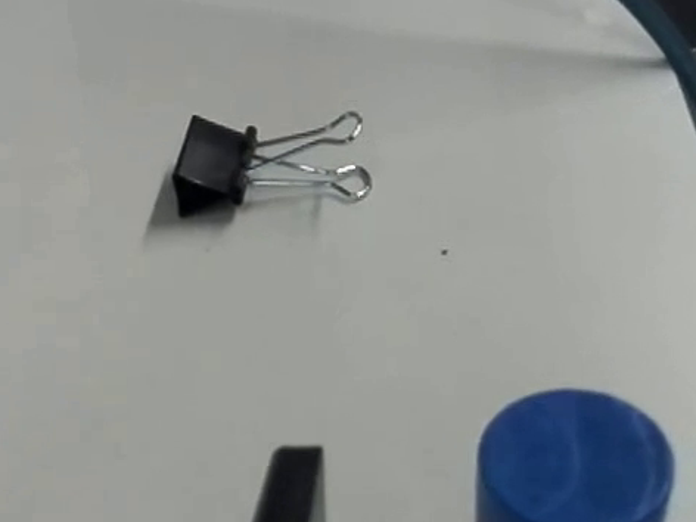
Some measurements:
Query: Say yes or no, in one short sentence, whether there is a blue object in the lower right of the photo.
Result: Yes, there is a blue object with a rounded top at the lower right.
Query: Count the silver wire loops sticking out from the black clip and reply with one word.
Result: Two
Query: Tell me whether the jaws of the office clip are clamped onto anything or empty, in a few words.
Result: Empty, not clamping anything
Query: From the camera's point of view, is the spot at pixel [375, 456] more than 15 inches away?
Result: no
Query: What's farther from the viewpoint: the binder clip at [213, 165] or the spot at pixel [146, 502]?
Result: the binder clip at [213, 165]
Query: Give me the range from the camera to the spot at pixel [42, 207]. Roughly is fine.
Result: 13 inches
